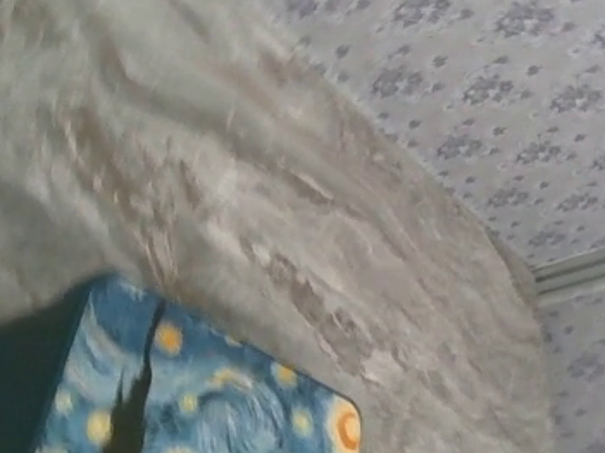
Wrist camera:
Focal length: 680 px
Operator: distance camera the spot at pixel (336, 207)
Robot: Around 21.5 in.
Operator: How far from the camera would you say the spot at pixel (481, 383) is?
Robot: Around 25.7 in.
Operator: So how far away from us is the spot at pixel (519, 338) in this picture?
Robot: Around 30.1 in.
Operator: If I'm looking through this camera, how far away is the spot at pixel (435, 338)?
Robot: Around 23.9 in.
